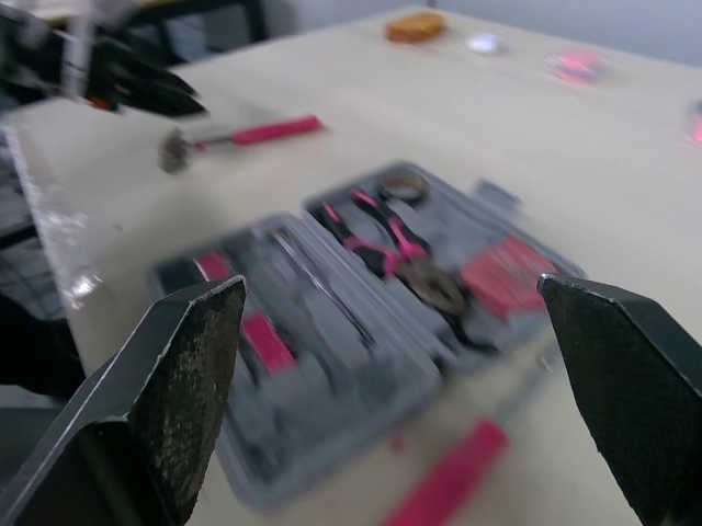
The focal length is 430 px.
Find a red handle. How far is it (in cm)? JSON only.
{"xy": [276, 130], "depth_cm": 47.7}
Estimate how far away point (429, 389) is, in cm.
23.1
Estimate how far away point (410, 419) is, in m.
0.230
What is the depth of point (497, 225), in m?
0.321
